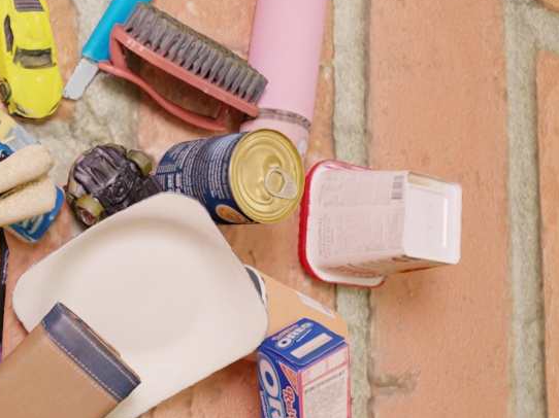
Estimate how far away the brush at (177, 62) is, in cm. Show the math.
Opposite edges: (111, 29), (257, 114)
True size across the view: about 14.0 cm
Size in pixels = sqrt((257 - 111)^2 + (114 - 29)^2) = 169 px
Focal length: about 950 px
Distance from the camera = focal length * true size / size in pixels = 950 * 14.0 / 169 = 78.7 cm
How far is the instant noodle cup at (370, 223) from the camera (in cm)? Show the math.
Opposite edges: (299, 223), (461, 223)
True size across the view: about 14.9 cm
Size in pixels = 461 - 299 = 162 px
Distance from the camera = focal length * true size / size in pixels = 950 * 14.9 / 162 = 87.4 cm
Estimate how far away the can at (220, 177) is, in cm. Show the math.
Opposite edges: (162, 189), (304, 168)
True size across the view: about 11.8 cm
Size in pixels = sqrt((304 - 162)^2 + (189 - 168)^2) = 144 px
Distance from the camera = focal length * true size / size in pixels = 950 * 11.8 / 144 = 77.8 cm
